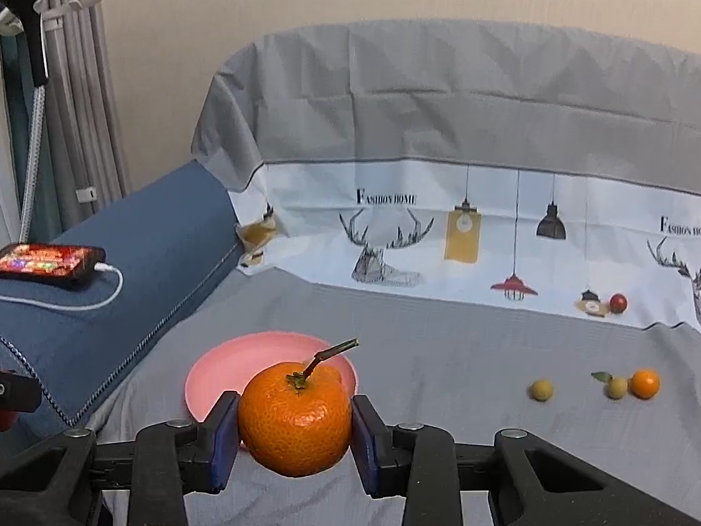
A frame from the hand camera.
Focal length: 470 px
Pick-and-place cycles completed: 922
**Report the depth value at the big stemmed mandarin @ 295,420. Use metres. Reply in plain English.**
Roughly 0.120 m.

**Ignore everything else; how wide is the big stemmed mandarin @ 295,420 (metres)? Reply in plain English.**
Approximately 0.031 m.

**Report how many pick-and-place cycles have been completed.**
922 pick-and-place cycles have been completed.

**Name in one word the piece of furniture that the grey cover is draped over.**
Sofa

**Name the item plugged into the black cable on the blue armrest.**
The cable is white; it's plugged into a phone

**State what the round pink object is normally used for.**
Serving or holding food

